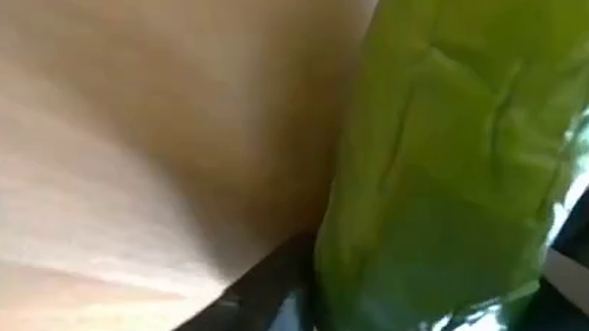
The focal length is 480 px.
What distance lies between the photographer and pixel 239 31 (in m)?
0.075

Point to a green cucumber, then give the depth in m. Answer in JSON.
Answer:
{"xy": [506, 180], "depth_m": 0.064}

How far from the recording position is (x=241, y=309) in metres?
0.070

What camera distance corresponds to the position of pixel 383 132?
6.9 cm

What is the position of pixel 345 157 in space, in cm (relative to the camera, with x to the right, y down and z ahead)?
(0.9, -0.1, 7.8)

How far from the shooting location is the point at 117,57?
7.3cm

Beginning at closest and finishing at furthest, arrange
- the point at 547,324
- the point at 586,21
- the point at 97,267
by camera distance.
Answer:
the point at 586,21, the point at 547,324, the point at 97,267

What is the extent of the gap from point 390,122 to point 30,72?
5.0 centimetres

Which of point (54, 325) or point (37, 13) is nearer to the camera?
point (37, 13)

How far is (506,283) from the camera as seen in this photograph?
7.1 centimetres

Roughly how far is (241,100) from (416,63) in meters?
0.032

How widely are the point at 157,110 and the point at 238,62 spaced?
15 millimetres

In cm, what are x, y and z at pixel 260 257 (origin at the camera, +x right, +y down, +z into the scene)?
(-0.7, 2.1, 10.8)

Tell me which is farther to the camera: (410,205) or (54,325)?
(54,325)

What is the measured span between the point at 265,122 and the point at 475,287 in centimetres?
4.6

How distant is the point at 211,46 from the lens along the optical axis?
2.98 inches

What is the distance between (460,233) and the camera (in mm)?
69

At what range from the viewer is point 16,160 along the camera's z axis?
0.255 ft
